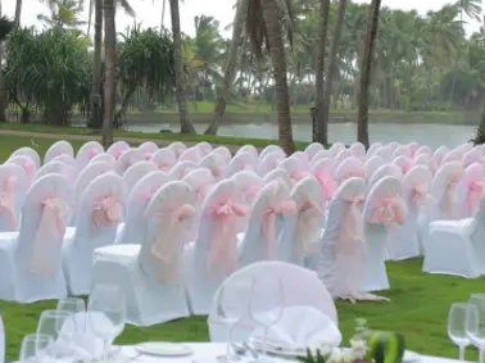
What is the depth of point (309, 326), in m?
3.465
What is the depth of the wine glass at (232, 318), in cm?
327.9
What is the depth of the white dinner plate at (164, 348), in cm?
343.9
